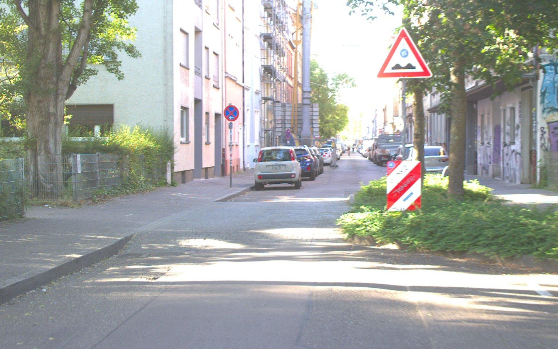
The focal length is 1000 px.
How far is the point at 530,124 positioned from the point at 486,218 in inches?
849

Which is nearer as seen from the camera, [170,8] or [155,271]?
[155,271]

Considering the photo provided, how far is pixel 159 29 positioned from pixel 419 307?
84.6 feet

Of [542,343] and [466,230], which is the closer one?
[542,343]

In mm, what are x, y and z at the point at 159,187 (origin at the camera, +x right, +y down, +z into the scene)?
(-3561, 505, 30206)

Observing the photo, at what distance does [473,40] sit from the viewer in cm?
1412

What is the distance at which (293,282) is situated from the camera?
1131 cm

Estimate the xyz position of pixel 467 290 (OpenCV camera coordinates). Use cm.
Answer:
(206, 129, 1081)

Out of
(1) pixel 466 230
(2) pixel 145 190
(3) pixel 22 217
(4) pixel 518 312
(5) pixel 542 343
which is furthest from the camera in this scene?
(2) pixel 145 190

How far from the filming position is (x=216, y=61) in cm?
4282

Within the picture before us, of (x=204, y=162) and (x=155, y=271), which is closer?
(x=155, y=271)

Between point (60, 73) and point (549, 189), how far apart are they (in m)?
15.6

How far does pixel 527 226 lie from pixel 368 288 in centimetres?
341

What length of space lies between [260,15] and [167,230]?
44.1 m

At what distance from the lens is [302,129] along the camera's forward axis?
69.1 m

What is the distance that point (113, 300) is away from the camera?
34.4 ft

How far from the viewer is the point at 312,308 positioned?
9595mm

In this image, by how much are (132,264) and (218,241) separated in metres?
2.26

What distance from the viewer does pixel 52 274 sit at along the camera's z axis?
38.3ft

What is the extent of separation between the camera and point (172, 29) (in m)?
34.1

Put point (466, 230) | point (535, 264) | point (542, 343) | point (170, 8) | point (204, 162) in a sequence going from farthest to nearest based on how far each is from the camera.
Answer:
1. point (204, 162)
2. point (170, 8)
3. point (466, 230)
4. point (535, 264)
5. point (542, 343)

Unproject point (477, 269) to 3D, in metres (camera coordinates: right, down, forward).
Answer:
(2.55, 1.24, 12.67)

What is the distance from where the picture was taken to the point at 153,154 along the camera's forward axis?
29765mm
